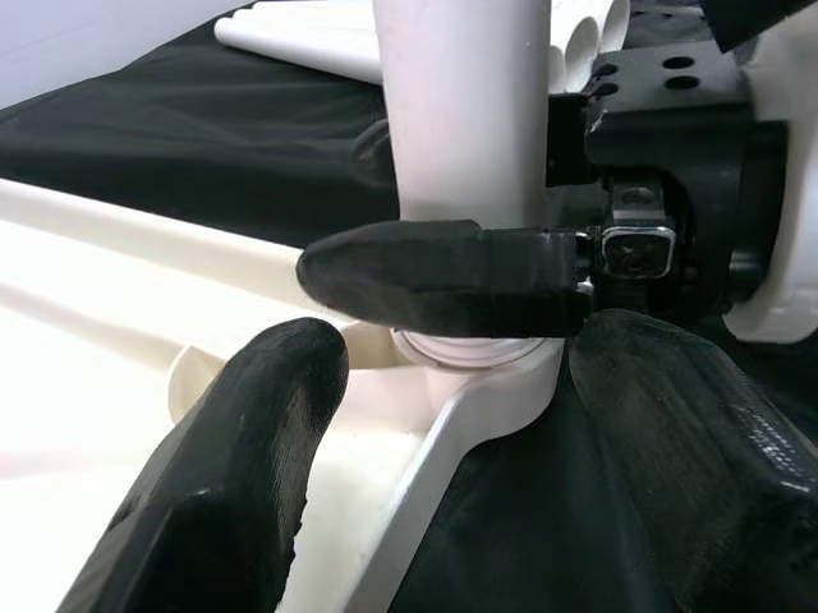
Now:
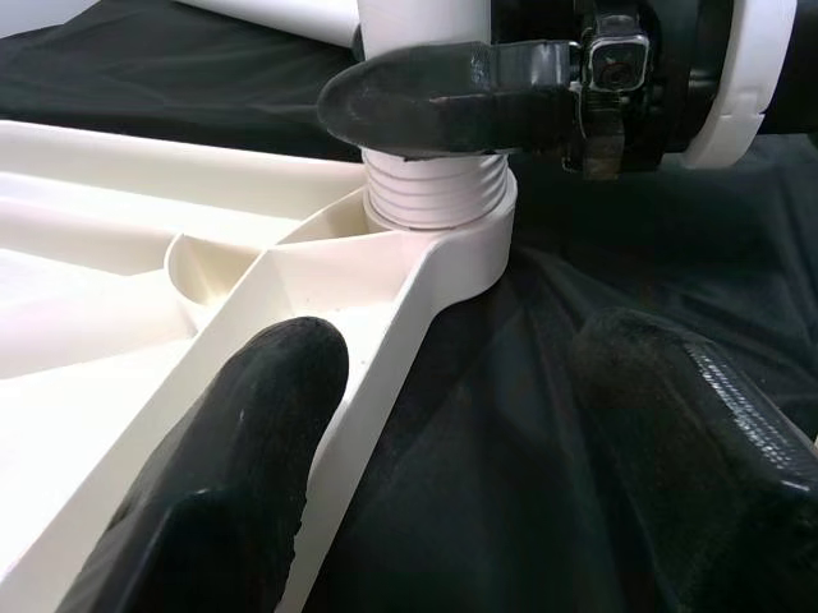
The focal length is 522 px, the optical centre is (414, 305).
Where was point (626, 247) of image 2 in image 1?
hidden
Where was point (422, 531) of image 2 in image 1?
out of view
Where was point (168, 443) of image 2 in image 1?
on the gripper
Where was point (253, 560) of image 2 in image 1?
on the gripper
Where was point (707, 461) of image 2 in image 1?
on the gripper
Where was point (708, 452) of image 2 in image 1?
on the gripper
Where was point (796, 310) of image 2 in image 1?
out of view
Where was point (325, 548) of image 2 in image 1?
out of view
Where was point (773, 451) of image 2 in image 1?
on the gripper
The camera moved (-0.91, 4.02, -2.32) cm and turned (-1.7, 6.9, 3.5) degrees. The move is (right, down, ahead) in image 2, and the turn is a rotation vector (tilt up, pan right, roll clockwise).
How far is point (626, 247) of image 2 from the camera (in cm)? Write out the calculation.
In image 1: hidden, so can't triangulate
Depth ≈ 19.0 cm
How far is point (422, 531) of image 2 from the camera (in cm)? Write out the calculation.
In image 1: out of view, so can't triangulate
Depth ≈ 12.9 cm
